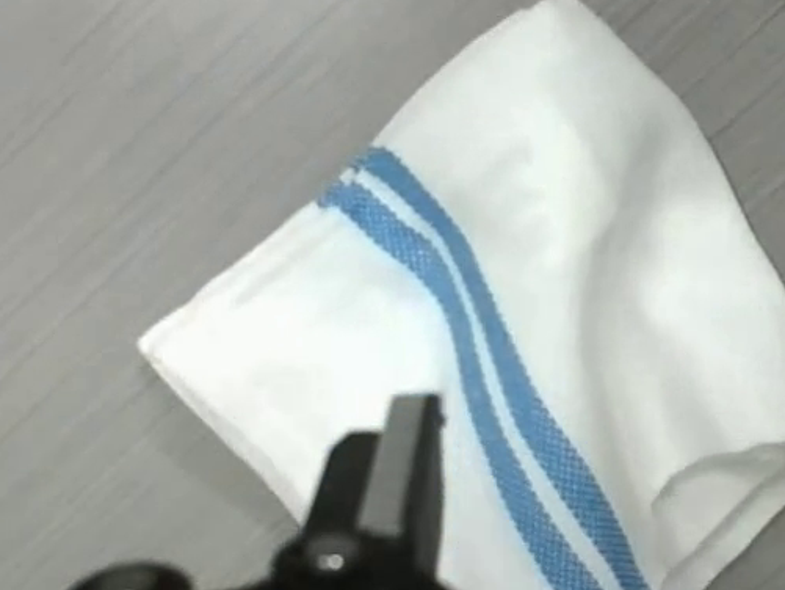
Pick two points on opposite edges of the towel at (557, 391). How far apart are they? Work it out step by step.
Physical size ≈ 16.0 cm
Endpoints: (354, 163), (718, 572)
Size in pixels = √((718 − 354)² + (572 − 163)²) = 548 px
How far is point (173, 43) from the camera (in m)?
0.320
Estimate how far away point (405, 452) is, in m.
0.136
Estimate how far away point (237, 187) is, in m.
0.327
